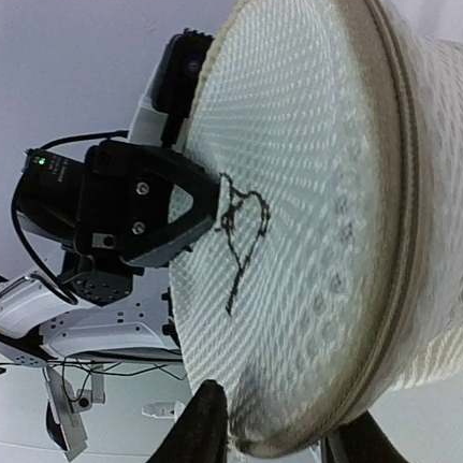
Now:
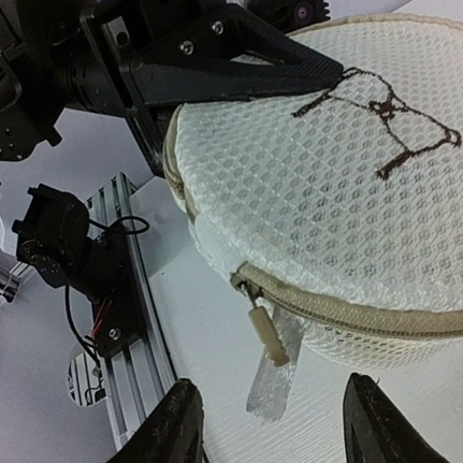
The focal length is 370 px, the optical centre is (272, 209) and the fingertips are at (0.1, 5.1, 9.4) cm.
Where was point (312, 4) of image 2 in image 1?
[195, 52]
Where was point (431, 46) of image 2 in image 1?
[250, 62]
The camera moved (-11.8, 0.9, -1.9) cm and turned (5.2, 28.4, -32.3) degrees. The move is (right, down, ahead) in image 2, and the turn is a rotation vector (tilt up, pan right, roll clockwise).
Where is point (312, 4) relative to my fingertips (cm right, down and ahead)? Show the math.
In image 1: (195, 52)
Lens distortion: large, but it has little effect on this depth
Without the rotation = (195, 52) rotated by (-5.2, -28.4, 32.3) degrees = (96, -9)
Shift in x = 96 - 312 = -216 px
Pixels from centre = 96 - 272 = -176 px
Depth = (focal length * move right - pixels from centre * move ahead) / shift = (370 * (-11.8) - (-176) * (-1.9)) / (-216) = (-4366 - 334.4) / (-216) = -4700.4 / (-216) = 21.8 cm
Right of the camera ≈ 2.6 cm
Down from the camera ≈ -13.5 cm
From the fingertips = (right, down, depth) - fingertips = (2.6, -13.5, 21.8) - (0.1, 5.1, 9.4) = (2.5, -18.6, 12.4) cm
If I closed now, would that point be between the fingertips? no
